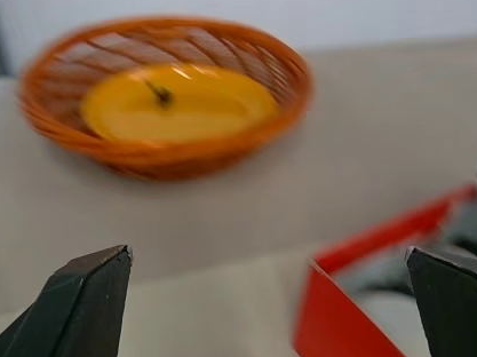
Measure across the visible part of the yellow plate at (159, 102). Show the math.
Real size ≈ 19.0 cm
Opposite edges: (82, 102), (275, 102)
Apparent size = 275 − 82 = 193 px
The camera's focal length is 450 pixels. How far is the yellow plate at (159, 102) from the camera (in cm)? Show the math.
Depth = focal length × real size / apparent size = 450 × 19.0 / 193 = 44.3 cm
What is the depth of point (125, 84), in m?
0.464
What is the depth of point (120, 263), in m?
0.094
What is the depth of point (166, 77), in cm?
48.4
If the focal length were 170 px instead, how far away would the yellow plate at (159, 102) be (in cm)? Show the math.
Depth = focal length × real size / apparent size = 170 × 19.0 / 193 = 16.7 cm
